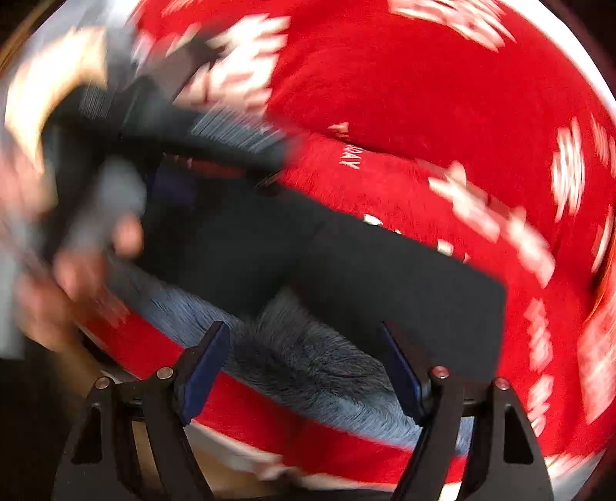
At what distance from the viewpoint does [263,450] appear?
16.0cm

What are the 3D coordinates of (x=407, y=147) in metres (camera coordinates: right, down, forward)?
(0.202, -0.223, 0.389)

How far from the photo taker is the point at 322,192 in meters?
0.32

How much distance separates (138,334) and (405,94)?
0.53 metres

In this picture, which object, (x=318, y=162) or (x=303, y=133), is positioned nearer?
(x=318, y=162)

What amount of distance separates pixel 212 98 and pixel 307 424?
0.68 meters

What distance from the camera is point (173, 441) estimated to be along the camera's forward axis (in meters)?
0.04

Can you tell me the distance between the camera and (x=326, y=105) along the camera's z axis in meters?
0.40

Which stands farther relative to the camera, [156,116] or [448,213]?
[448,213]

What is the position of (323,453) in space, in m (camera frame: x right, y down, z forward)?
(0.018, 0.158, 0.151)

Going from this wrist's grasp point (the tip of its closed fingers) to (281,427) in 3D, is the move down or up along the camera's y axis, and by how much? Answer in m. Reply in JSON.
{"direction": "down", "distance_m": 0.102}

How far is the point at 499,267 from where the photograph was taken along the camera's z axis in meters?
0.30

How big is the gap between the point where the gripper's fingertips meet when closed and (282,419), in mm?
104

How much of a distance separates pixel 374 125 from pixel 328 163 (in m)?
0.13

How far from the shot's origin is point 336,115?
15.92 inches

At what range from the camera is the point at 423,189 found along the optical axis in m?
0.39

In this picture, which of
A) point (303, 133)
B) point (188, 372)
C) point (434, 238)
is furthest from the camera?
point (303, 133)

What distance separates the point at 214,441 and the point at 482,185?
58.5cm

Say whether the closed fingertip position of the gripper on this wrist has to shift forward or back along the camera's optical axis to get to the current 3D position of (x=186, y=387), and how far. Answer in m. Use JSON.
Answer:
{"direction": "back", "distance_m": 0.066}

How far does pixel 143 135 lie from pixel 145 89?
2.2 cm

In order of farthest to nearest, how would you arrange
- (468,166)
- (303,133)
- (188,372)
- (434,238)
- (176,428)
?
1. (303,133)
2. (468,166)
3. (434,238)
4. (188,372)
5. (176,428)

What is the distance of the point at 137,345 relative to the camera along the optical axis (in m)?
0.20

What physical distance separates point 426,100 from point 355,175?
0.680ft

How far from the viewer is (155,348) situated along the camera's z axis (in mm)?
194

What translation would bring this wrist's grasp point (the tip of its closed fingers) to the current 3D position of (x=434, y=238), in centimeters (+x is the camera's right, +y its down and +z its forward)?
(18.8, -7.2, 17.2)

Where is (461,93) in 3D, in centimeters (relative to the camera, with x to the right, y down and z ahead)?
(28.4, -30.4, 27.0)

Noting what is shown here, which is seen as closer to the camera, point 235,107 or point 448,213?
point 448,213
